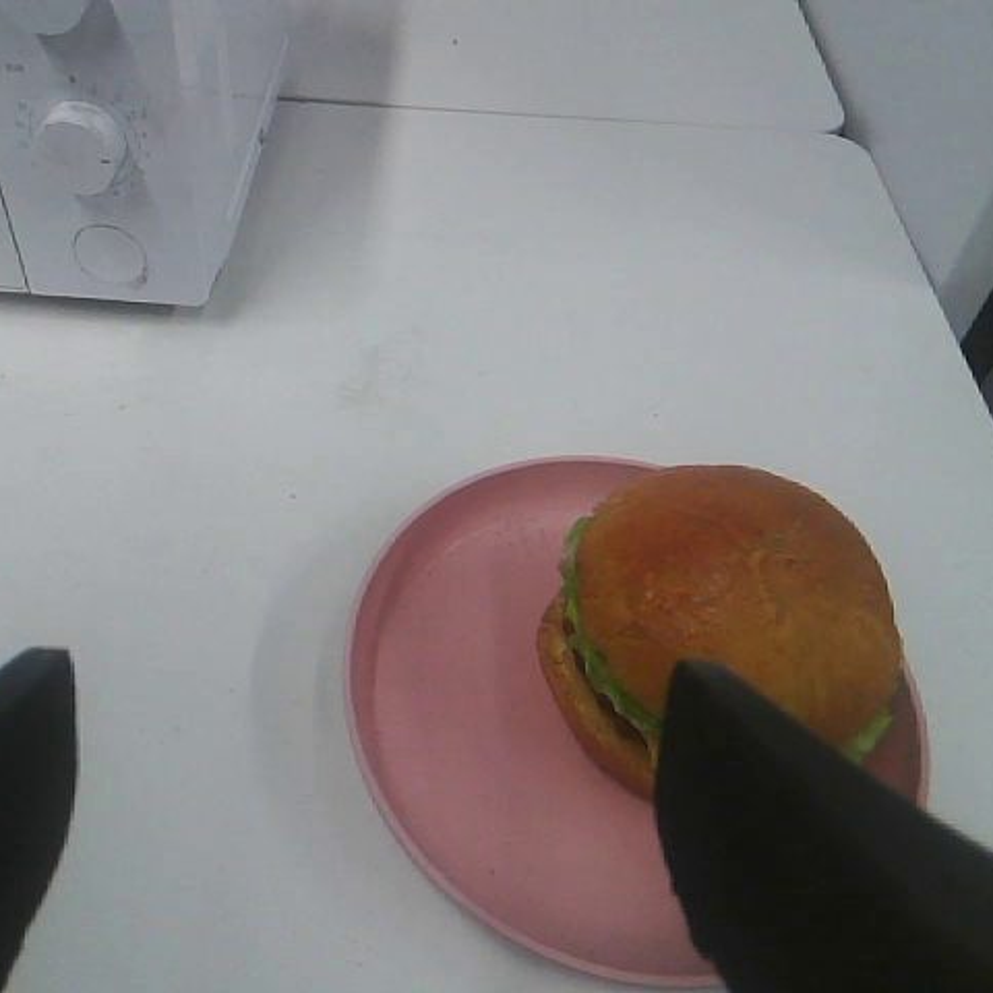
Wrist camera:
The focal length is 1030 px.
- end effector to the burger axial: 6.2 inches
- the burger left or right of hand: Right
- fingertips to the pink plate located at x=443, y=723 along approach axis: 8.4 inches
